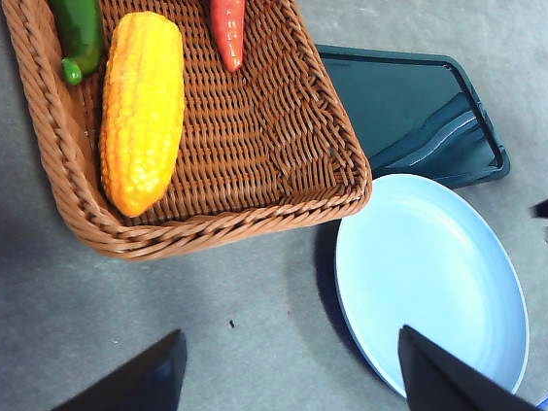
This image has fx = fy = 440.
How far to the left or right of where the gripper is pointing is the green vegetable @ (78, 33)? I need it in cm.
13.6 cm left

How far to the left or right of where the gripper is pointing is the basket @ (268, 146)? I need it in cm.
2.2 cm left

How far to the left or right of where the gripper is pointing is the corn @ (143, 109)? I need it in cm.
8.9 cm left

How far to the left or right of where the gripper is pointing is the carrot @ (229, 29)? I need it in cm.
5.3 cm left

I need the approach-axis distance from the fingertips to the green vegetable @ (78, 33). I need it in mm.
198 mm

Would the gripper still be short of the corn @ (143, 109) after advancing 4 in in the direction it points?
Yes

